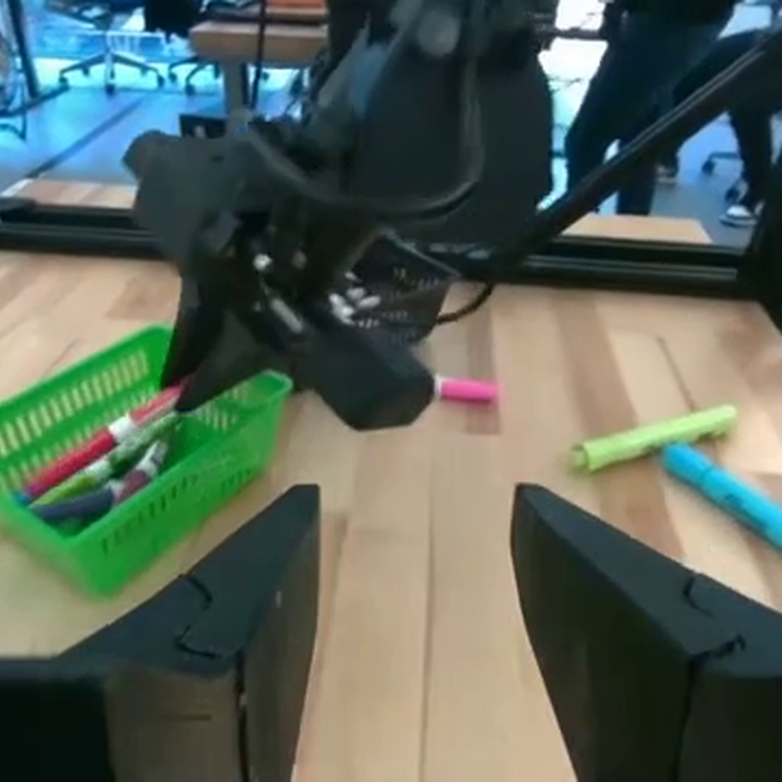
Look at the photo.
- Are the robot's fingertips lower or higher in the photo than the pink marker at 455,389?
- The robot's fingertips are lower in the photo.
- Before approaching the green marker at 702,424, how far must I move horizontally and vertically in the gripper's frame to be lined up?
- Go 7.9 in to the right and 4.2 in down.
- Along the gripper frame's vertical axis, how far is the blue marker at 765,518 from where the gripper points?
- For the arm to point straight at the blue marker at 765,518, its up/down shift in the gripper's own frame is 5.2 in down.
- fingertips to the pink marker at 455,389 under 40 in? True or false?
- True.
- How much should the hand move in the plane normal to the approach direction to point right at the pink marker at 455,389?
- Aligning the claw with the pink marker at 455,389 in the gripper frame takes 2.1 in to the right and 4.0 in down.
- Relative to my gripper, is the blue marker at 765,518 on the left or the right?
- Right!
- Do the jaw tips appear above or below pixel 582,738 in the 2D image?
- The jaw tips appear above pixel 582,738 in the 2D image.
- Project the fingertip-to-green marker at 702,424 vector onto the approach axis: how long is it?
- 12.0 in from the fingertips.
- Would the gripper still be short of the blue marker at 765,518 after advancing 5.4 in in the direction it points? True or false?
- True.
